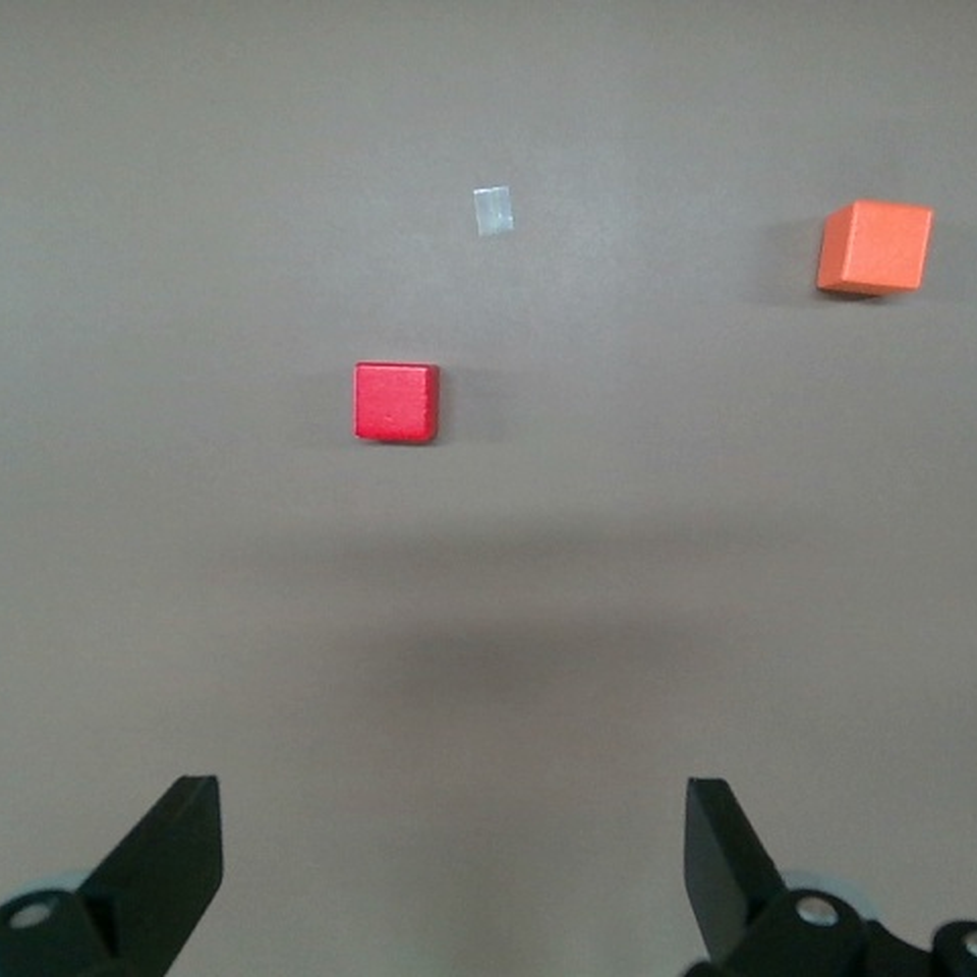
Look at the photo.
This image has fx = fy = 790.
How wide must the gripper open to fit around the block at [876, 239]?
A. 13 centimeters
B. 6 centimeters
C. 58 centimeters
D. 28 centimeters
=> B.
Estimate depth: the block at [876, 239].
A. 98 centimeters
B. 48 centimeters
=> B.
